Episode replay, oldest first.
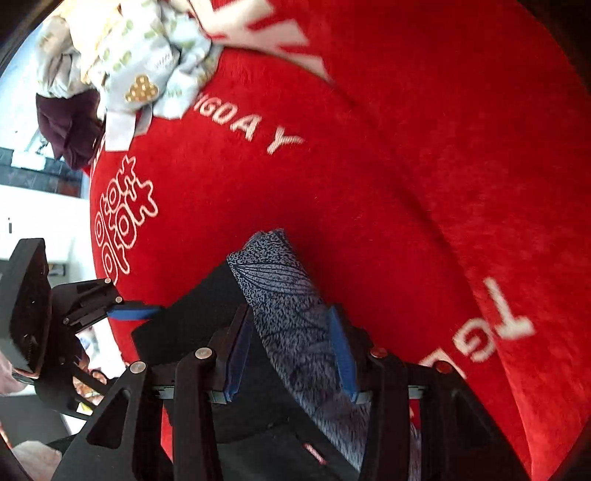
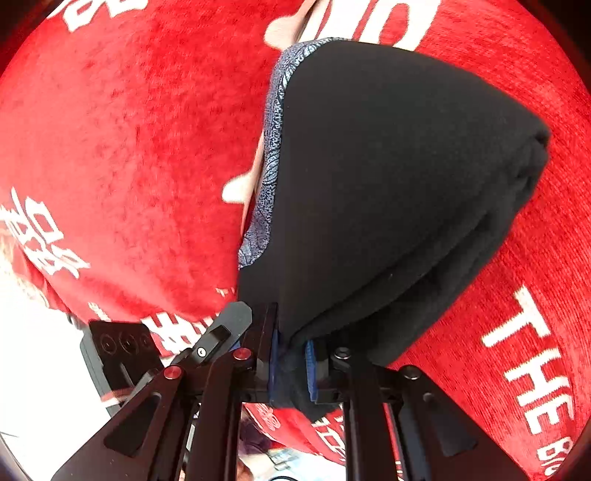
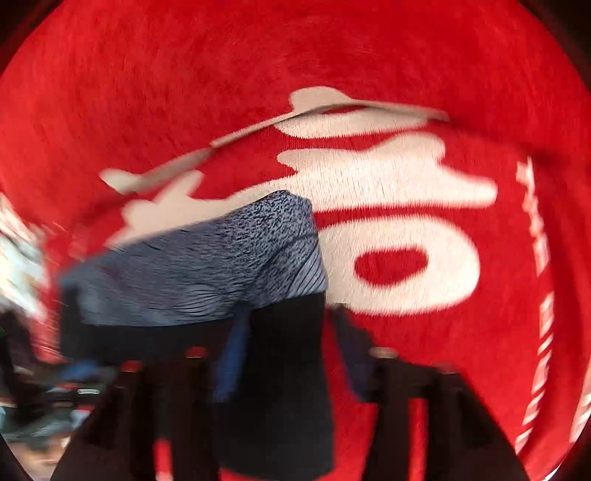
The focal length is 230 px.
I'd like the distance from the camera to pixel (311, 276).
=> 142mm
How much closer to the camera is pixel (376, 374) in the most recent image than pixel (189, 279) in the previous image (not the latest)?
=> 305mm
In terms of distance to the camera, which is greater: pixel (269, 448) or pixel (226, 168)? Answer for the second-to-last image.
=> pixel (269, 448)
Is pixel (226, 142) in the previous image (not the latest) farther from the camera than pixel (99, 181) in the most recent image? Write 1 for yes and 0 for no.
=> 1
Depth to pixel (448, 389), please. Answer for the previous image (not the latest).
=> 112mm
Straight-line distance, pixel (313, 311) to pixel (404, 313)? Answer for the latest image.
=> 61mm
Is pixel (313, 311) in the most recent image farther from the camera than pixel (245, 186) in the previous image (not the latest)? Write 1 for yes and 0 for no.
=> 0
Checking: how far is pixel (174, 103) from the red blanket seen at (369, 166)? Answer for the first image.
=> 276mm
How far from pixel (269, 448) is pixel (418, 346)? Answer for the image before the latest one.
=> 1229mm
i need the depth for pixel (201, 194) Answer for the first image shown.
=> 206mm
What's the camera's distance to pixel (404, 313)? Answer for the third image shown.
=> 134mm
